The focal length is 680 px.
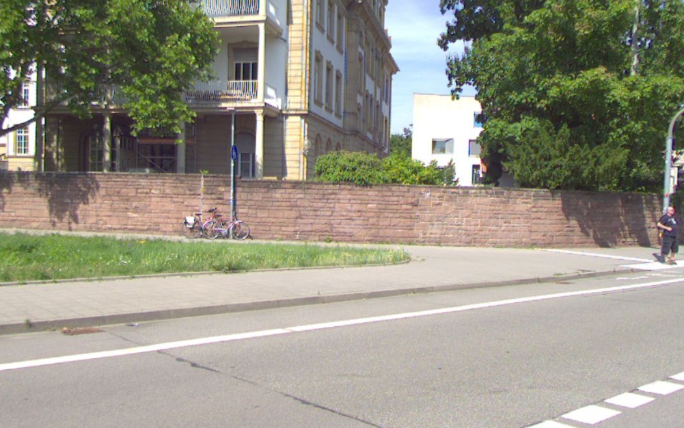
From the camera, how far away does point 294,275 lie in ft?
45.4

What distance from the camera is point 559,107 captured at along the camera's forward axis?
29142 millimetres

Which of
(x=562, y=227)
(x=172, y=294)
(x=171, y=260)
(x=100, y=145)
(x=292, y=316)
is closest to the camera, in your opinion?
(x=292, y=316)

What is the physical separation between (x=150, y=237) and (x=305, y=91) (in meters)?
17.7

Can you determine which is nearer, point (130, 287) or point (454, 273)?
point (130, 287)

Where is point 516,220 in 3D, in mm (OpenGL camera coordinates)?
(6808, -240, -27304)

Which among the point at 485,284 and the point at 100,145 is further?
the point at 100,145

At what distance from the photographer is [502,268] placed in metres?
17.6

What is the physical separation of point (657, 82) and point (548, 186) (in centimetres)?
538

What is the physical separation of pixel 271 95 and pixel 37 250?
22.5 m

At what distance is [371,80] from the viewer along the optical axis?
5559 centimetres

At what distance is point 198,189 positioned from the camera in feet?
82.1

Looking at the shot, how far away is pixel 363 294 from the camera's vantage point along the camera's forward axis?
12284 millimetres

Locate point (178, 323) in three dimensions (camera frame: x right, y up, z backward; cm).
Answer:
(-219, -141, -893)

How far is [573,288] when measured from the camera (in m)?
14.9

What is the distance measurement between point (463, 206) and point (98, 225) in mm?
14115

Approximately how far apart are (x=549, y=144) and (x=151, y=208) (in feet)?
51.5

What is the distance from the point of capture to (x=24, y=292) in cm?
1008

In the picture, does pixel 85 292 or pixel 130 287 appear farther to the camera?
pixel 130 287

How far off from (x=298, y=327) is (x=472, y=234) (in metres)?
18.6

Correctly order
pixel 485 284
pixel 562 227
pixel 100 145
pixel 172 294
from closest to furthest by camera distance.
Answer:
pixel 172 294 → pixel 485 284 → pixel 562 227 → pixel 100 145

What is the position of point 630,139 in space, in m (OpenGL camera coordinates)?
(13.19, 3.28, -32.36)

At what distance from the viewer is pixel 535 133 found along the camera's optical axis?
28.0 m
